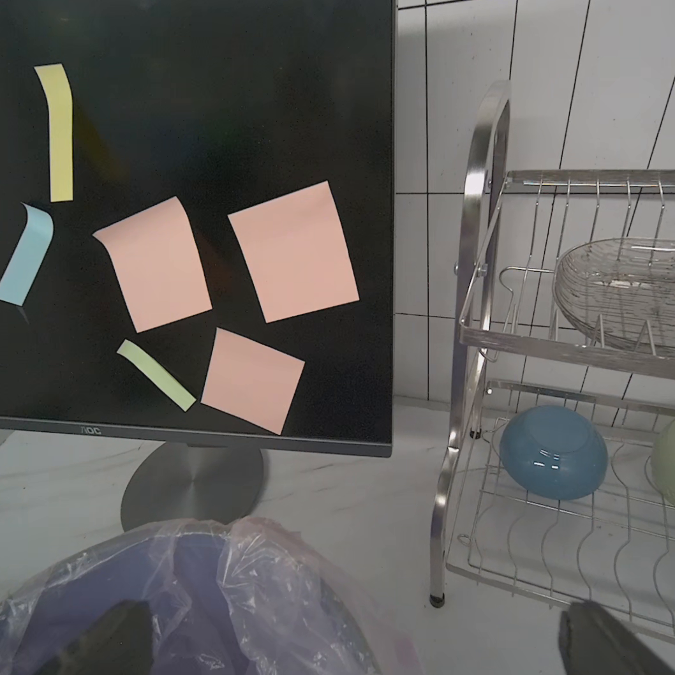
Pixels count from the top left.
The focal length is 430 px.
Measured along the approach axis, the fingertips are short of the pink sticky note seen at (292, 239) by 25 cm.
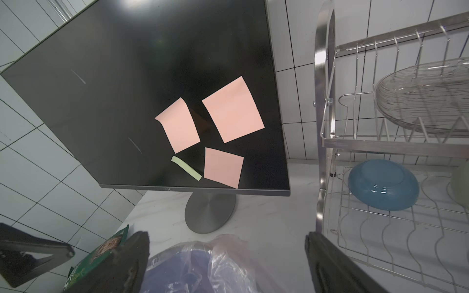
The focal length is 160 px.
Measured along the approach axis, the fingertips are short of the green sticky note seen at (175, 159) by 25 cm.
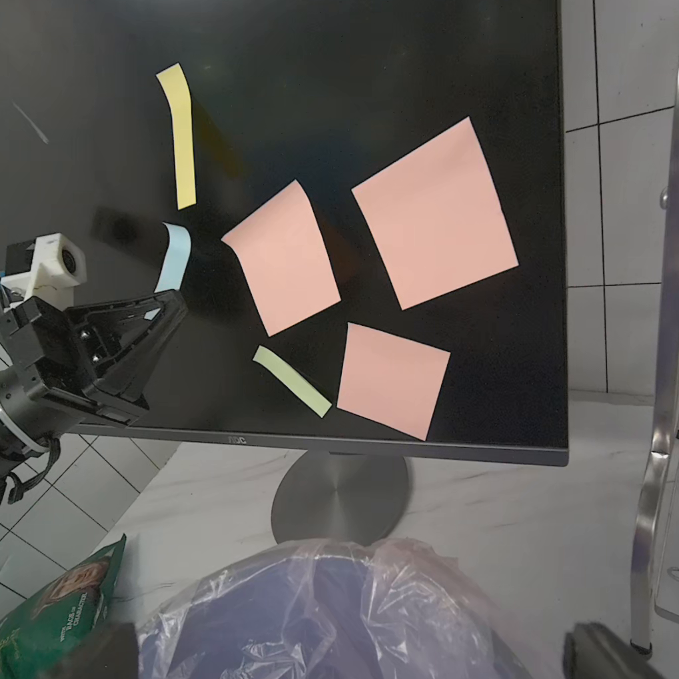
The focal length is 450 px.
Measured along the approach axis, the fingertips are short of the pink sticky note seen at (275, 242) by 27 cm.
